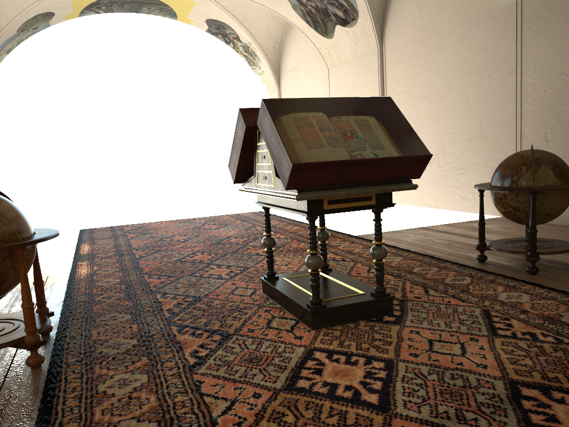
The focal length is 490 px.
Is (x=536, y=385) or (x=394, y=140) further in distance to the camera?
(x=394, y=140)

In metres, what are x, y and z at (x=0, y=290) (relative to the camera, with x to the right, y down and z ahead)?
(-2.18, 0.52, 3.79)

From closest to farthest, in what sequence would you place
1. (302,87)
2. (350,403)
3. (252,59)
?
(350,403), (302,87), (252,59)

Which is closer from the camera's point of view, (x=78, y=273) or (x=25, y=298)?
(x=25, y=298)

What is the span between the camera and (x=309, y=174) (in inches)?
148

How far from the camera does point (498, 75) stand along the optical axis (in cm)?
969

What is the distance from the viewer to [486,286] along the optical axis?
510 centimetres

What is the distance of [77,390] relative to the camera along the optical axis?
3.30 m

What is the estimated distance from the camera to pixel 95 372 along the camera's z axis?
357 cm

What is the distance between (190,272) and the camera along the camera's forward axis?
21.5ft

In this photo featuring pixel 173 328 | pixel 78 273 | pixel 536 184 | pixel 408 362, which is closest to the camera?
pixel 408 362

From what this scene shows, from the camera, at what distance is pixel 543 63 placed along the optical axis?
8.61 m

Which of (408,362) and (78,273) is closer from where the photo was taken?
(408,362)

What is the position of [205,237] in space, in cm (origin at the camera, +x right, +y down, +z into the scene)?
(-152, 27, 944)

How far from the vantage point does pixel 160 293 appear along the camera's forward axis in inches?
221

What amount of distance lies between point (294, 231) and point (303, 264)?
2919mm

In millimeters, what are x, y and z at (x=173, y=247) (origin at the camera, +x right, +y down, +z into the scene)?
(-1931, 424, 8580)

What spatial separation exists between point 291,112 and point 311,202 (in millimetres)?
755

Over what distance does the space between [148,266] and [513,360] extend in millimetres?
5164

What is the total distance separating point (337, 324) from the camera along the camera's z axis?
4.22m

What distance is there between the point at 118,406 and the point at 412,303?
2.82 meters

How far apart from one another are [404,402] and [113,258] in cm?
608

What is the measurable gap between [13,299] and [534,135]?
871 cm
